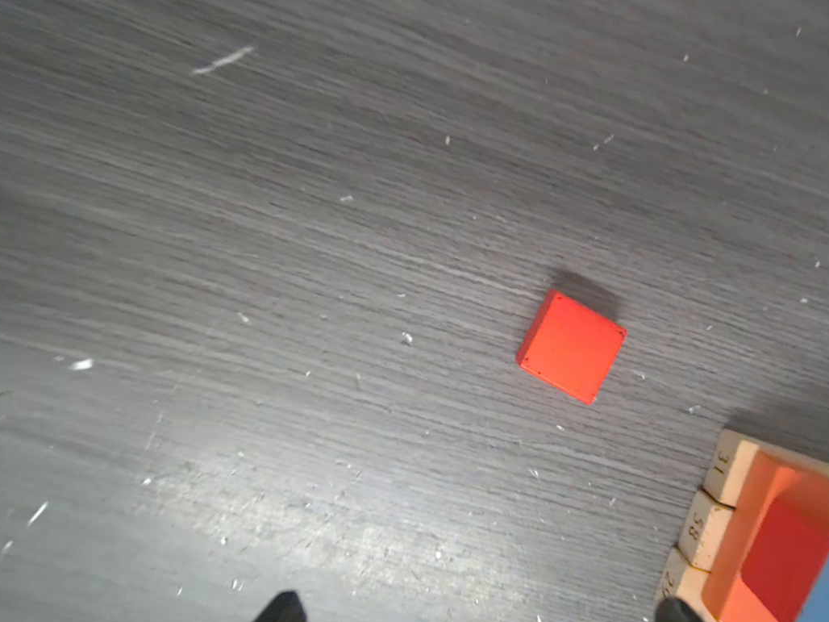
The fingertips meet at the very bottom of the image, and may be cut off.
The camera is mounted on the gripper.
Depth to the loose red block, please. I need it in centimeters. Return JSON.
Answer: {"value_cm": 19.3}
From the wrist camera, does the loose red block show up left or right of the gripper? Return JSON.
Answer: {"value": "right"}
